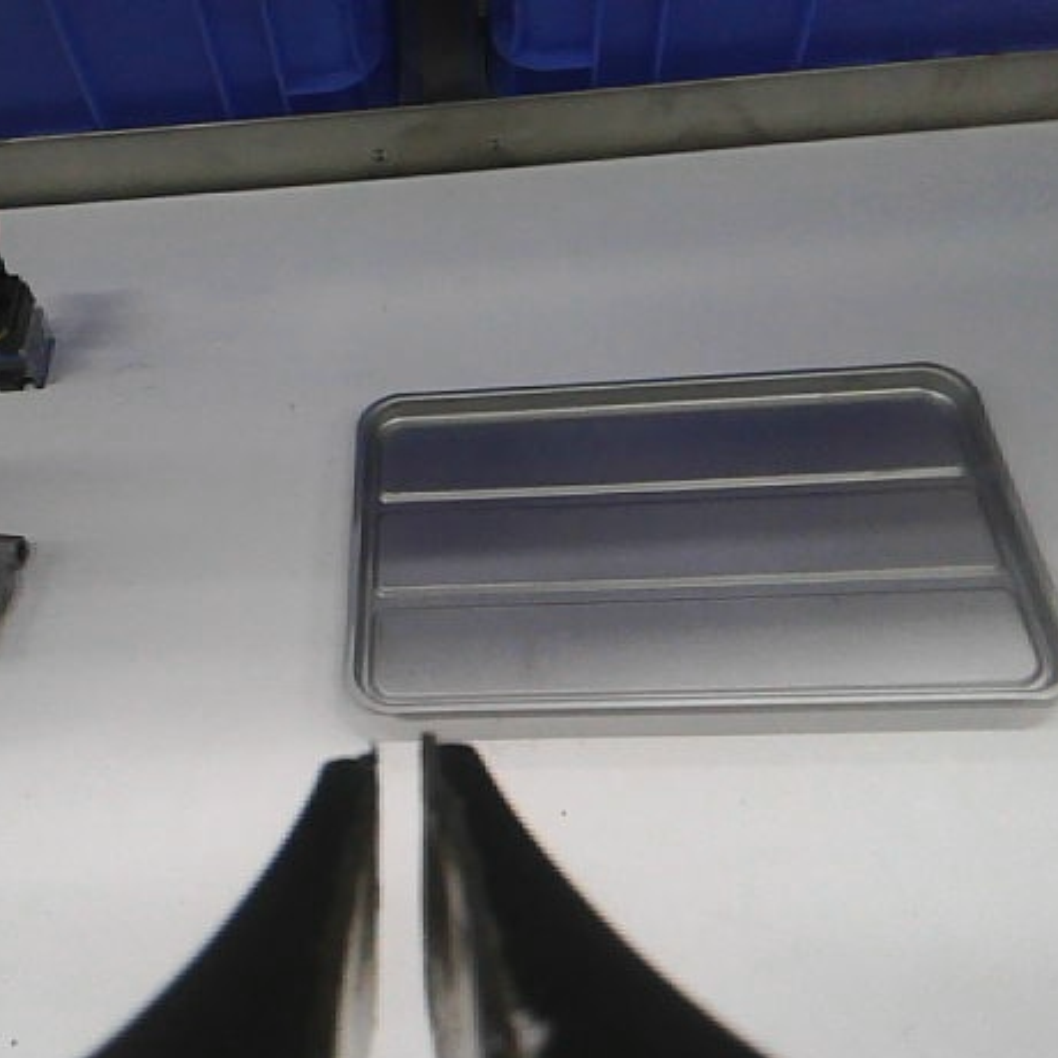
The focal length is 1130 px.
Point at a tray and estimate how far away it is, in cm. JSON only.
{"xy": [792, 539], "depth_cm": 40.4}
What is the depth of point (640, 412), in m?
0.45
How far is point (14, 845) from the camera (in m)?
0.37
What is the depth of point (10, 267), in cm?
55.4
